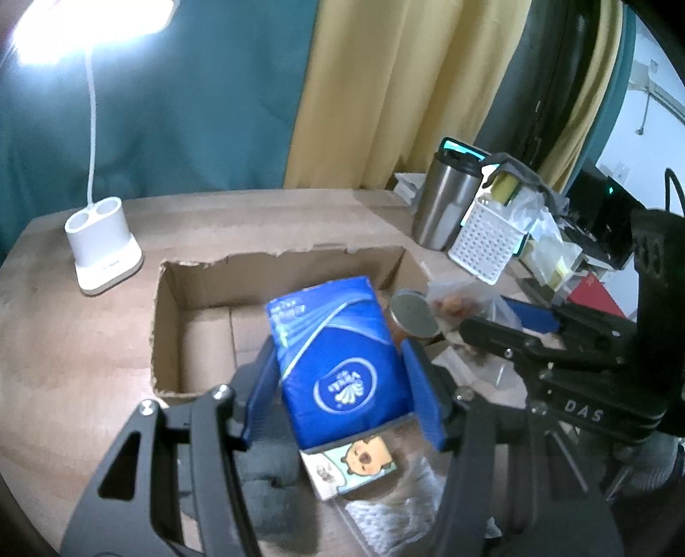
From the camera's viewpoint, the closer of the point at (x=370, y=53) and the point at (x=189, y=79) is the point at (x=189, y=79).
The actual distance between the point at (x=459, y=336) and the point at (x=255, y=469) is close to 16.1 centimetres.
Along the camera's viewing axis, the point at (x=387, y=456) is 16.4 centimetres out.
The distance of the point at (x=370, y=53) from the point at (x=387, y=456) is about 51.9 centimetres.
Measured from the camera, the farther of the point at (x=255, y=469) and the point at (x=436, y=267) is the point at (x=436, y=267).
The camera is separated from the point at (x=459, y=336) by 15.3 centimetres.
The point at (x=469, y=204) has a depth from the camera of 36.7 centimetres.
